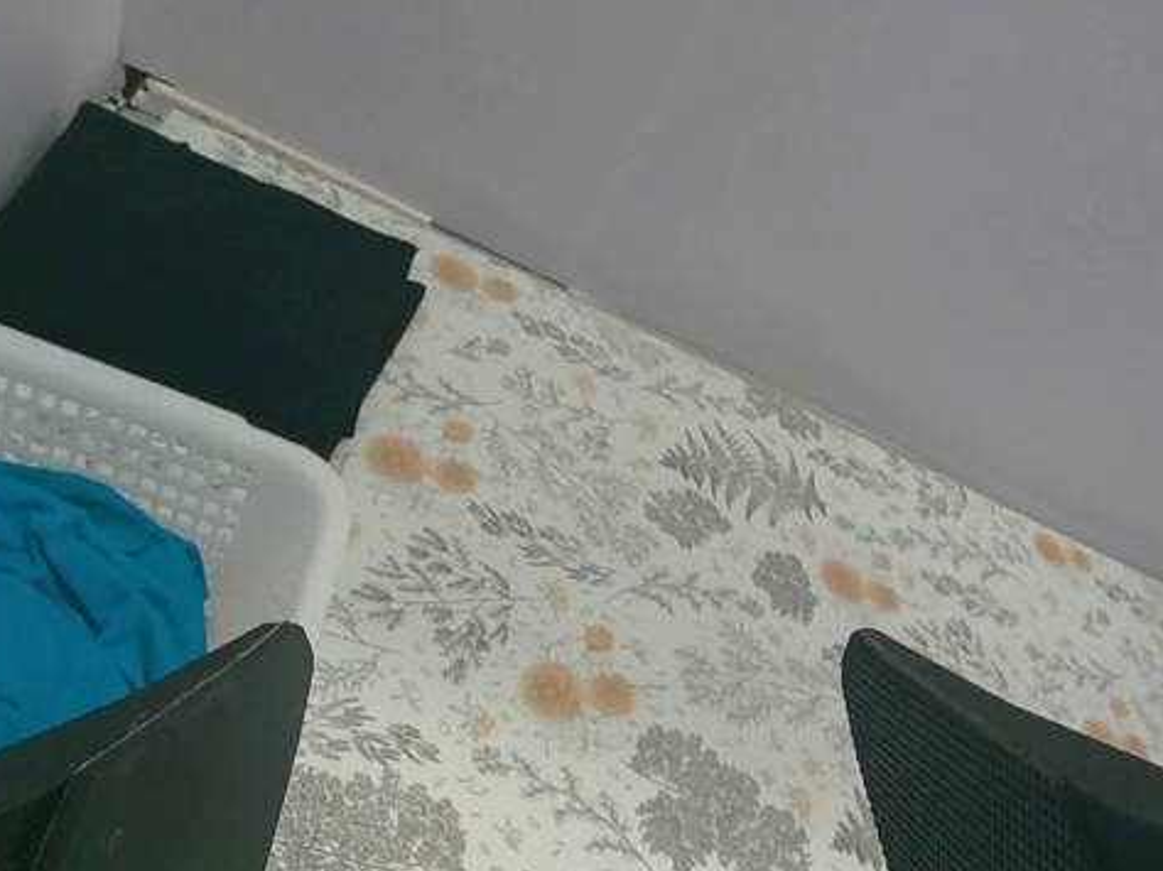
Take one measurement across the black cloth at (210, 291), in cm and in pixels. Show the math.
Real span ≈ 24.9 cm
Endpoints: (8, 202), (381, 367)
Span in the image = √((381 - 8)² + (367 - 202)²) = 408 px
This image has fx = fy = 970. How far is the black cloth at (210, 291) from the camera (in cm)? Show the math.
Depth = focal length × real span / span in the image = 970 × 24.9 / 408 = 59.2 cm
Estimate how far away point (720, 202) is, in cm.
75.4
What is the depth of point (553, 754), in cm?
55.3
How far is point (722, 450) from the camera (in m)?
0.774
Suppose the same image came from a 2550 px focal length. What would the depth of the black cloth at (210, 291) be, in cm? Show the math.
Depth = focal length × real span / span in the image = 2550 × 24.9 / 408 = 155.6 cm
